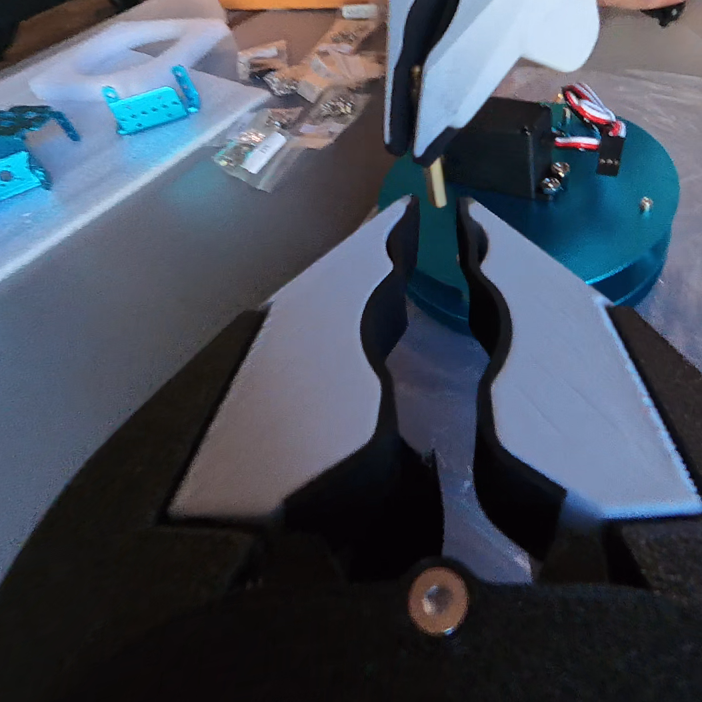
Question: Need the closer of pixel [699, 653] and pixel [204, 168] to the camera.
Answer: Pixel [699, 653].

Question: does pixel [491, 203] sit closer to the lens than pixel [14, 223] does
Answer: Yes.

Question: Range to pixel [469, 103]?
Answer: 13.7cm.

